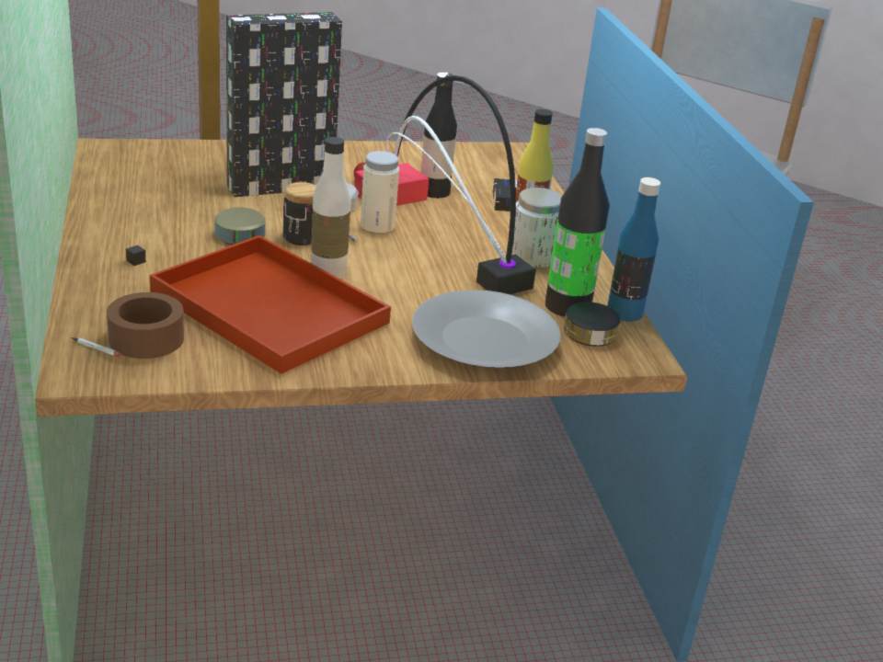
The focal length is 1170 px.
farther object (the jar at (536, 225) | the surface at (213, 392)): The jar at (536, 225)
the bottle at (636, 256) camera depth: 1.82 metres
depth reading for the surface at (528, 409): 2.72 metres
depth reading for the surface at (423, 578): 2.21 metres
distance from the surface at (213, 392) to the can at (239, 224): 0.45 metres
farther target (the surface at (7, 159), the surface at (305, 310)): The surface at (305, 310)
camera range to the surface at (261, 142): 2.11 metres
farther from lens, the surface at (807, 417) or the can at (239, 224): The surface at (807, 417)
